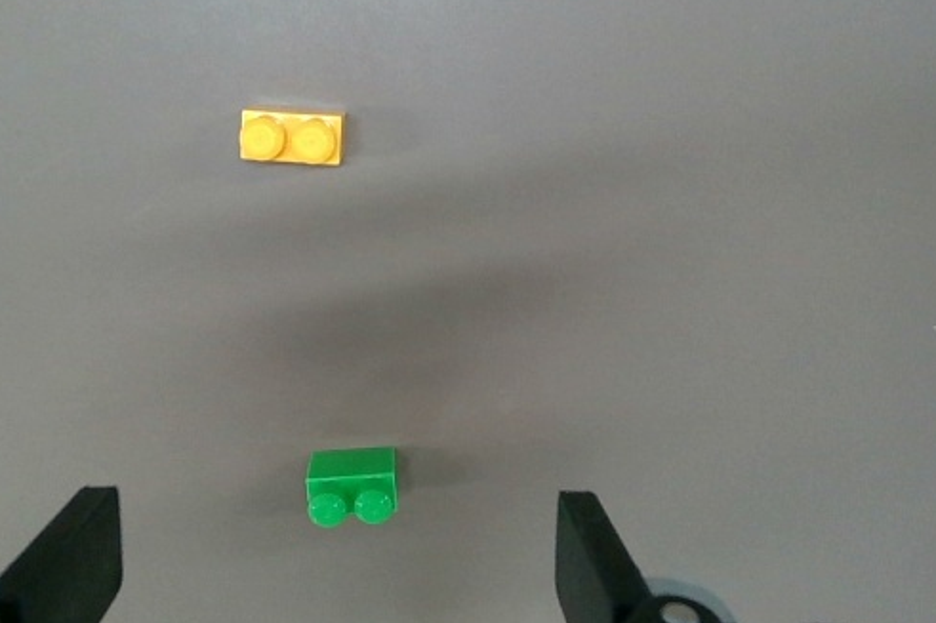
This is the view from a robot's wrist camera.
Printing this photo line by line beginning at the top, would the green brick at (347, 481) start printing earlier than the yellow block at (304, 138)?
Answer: No.
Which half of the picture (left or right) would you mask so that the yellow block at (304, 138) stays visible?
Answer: Right.
